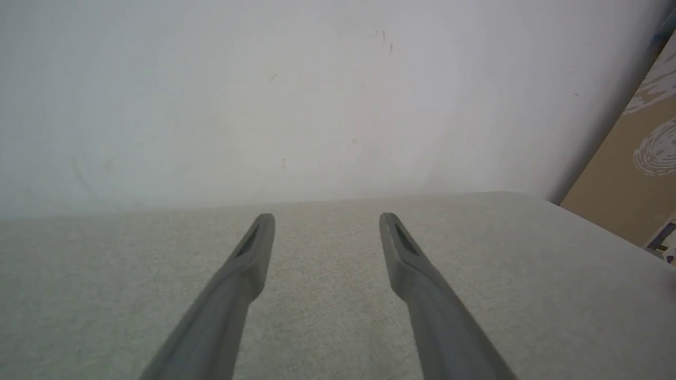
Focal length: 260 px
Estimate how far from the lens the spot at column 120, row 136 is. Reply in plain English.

Maybe 0.315 m.

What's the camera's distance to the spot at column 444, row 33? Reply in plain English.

That's 0.437 m.

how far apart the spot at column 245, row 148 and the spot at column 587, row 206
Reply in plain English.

My estimate is 1.049 m.

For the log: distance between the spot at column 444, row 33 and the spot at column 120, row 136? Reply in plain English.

Somewhere around 0.510 m.

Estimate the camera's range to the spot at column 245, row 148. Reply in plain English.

Around 0.393 m.

